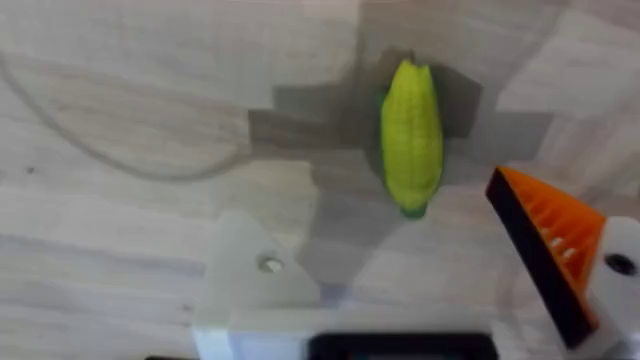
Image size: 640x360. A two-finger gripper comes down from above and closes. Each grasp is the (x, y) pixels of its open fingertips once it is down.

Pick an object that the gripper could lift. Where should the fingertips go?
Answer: [[361, 151], [456, 134]]

